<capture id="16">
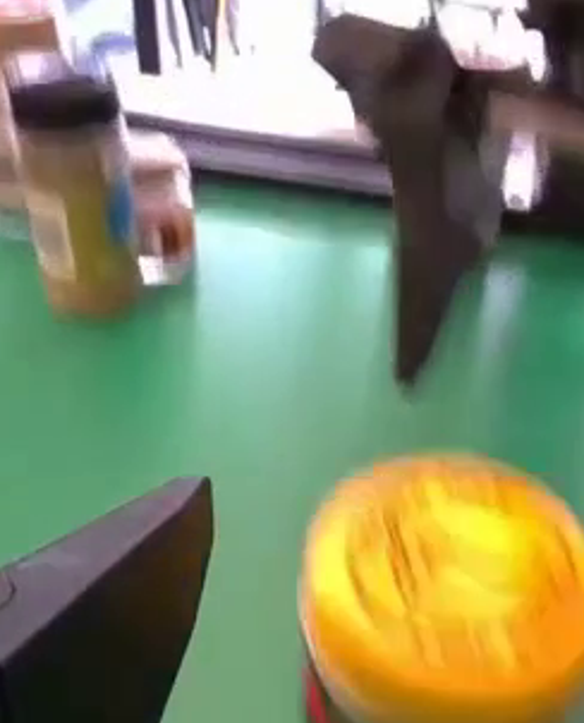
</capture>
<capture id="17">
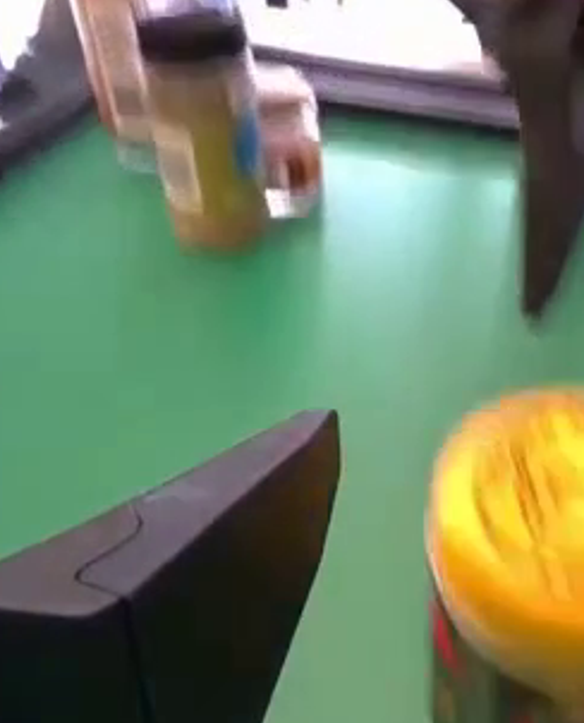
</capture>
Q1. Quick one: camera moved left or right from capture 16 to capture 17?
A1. left

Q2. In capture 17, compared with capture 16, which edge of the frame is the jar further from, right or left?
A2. left

